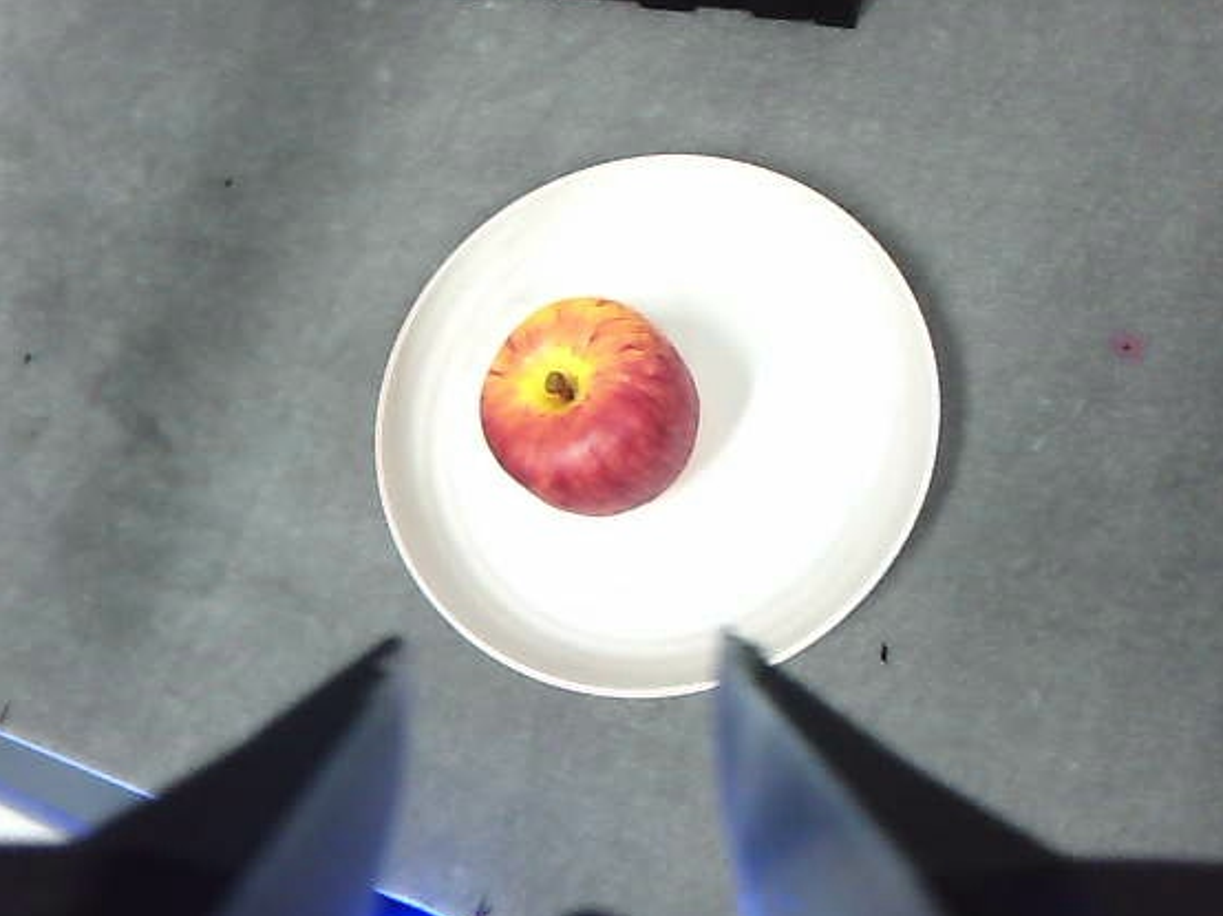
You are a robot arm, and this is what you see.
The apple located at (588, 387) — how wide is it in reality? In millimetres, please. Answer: around 73 millimetres
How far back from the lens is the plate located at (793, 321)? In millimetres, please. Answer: around 371 millimetres
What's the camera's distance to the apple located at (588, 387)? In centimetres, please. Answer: around 31.5 centimetres
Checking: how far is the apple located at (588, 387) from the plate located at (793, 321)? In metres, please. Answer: around 0.100 metres
